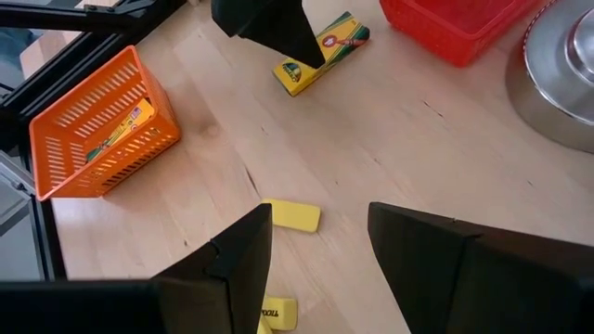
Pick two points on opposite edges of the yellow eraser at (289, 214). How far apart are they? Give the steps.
Actual size ≈ 2.0 cm
Opposite edges: (288, 226), (292, 202)
Size in pixels = √((292 - 288)² + (226 - 202)²) = 24 px
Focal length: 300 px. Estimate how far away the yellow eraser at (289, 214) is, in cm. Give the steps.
Depth = focal length · actual size / size in pixels = 300 · 2.0 / 24 = 25.0 cm
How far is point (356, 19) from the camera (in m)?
0.31
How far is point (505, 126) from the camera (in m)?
0.23
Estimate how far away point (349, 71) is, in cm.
29.4
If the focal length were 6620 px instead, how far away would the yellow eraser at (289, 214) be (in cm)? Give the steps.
Depth = focal length · actual size / size in pixels = 6620 · 2.0 / 24 = 551.7 cm
